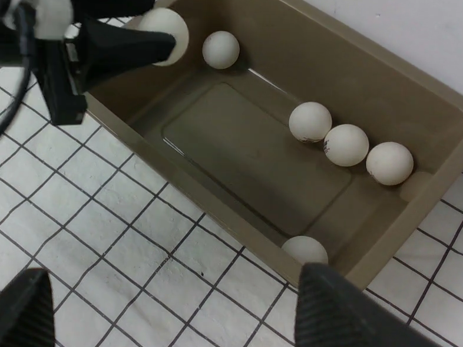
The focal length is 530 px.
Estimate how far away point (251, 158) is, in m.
0.53
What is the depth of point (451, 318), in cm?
44.5
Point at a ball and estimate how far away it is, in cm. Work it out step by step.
Position in the image: (346, 140)
Edges: (346, 124), (346, 166)
Apparent size = 166 - 124 = 42 px
True size ~ 3.9 cm
Depth = focal length * true size / apparent size = 530 * 3.9 / 42 = 49.2 cm
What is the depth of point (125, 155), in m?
0.53
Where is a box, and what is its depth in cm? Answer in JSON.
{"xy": [199, 116], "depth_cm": 55.8}
